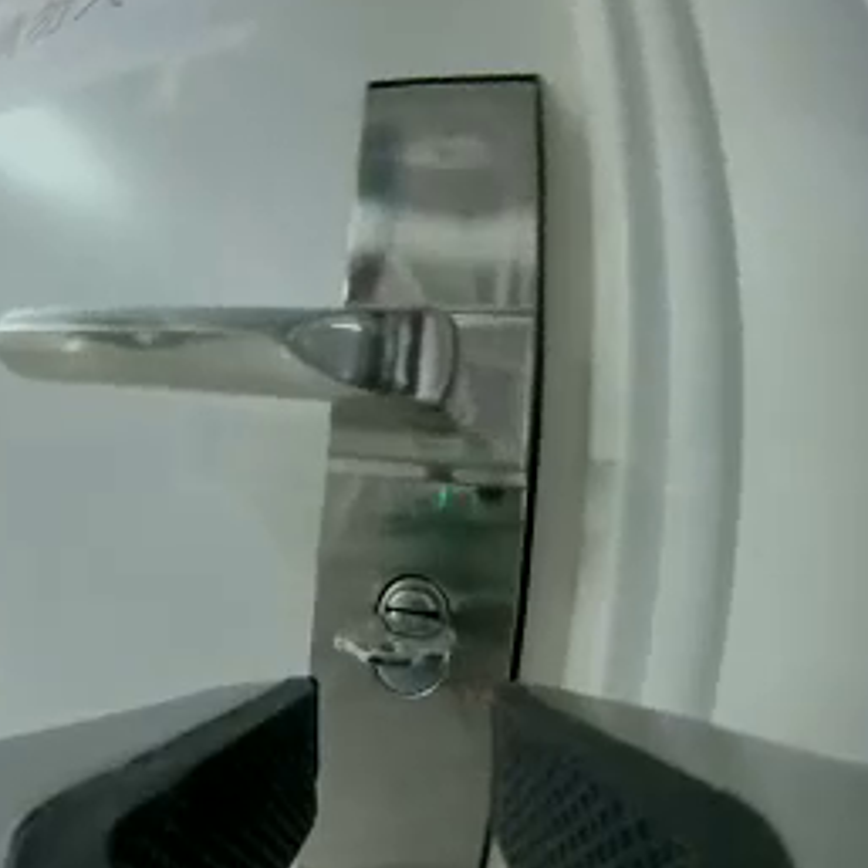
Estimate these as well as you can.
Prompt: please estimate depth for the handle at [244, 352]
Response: 110 mm

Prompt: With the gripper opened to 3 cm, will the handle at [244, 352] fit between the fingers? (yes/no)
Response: yes

